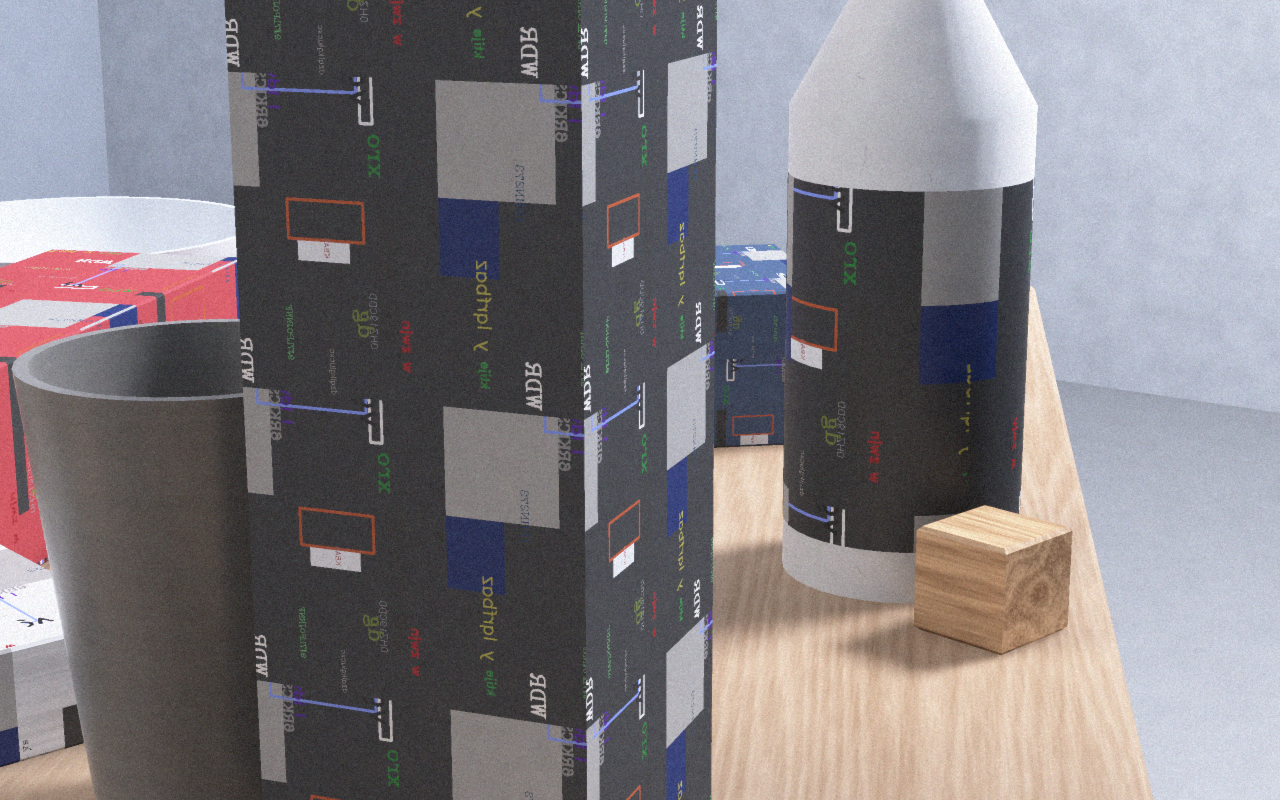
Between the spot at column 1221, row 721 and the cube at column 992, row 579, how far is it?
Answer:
I'd say 180.3cm.
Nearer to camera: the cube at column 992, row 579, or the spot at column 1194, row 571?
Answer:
That's the cube at column 992, row 579.
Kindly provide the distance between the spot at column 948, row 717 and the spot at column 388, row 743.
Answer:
17.9cm
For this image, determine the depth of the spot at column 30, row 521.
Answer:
Around 63.7cm.
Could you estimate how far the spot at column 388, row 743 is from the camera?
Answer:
That's 40.2cm.
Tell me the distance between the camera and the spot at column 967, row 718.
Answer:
It's 53.2cm away.
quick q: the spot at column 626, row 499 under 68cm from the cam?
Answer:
yes
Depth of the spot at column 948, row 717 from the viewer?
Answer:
Maybe 53.2cm.
